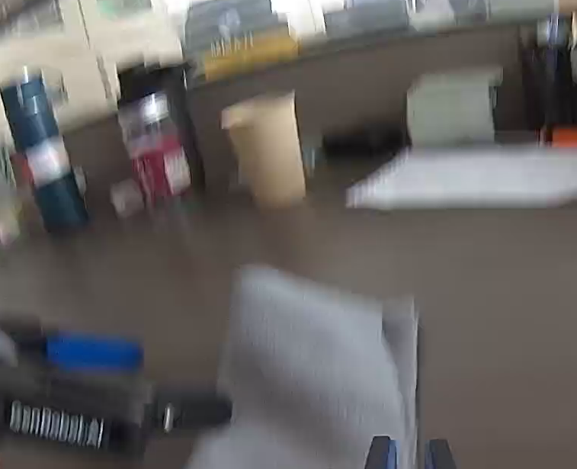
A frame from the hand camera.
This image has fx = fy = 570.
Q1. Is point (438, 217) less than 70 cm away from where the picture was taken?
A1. Yes.

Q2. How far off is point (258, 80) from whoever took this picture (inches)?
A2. Point (258, 80) sits about 27.9 in away.

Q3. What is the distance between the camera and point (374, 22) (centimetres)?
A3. Maybe 64.4 cm.

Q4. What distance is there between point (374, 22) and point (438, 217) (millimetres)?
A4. About 330 mm.

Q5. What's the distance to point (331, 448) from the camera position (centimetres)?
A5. The camera is 21.8 cm from point (331, 448).

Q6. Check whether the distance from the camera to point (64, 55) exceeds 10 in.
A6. Yes.

